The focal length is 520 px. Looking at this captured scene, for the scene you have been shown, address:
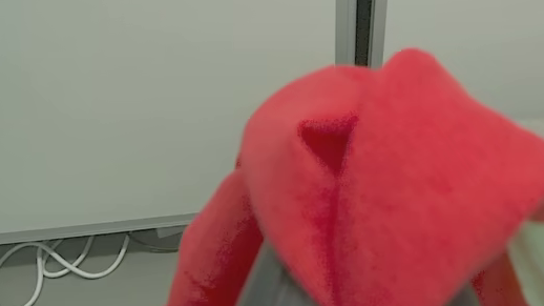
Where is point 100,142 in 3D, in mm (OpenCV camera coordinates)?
(-248, -18, 811)

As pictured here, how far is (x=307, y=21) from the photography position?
733 millimetres

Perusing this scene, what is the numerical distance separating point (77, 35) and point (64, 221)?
0.306 meters

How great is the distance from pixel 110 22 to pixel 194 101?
0.157m

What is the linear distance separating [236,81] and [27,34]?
27.6 centimetres

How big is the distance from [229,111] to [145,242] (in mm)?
304

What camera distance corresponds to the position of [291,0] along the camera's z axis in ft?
2.348

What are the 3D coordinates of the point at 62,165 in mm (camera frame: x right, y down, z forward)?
(-304, 16, 825)

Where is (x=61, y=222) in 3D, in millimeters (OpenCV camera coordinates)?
(-320, 103, 875)

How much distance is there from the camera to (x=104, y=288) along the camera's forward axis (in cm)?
87.4

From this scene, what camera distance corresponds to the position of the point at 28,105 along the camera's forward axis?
0.773 metres

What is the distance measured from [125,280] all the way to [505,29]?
28.26 inches

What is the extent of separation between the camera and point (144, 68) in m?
0.755

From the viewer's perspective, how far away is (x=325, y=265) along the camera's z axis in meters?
0.074

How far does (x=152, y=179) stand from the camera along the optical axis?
2.783 feet

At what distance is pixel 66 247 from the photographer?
3.135 ft

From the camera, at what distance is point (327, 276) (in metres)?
0.073
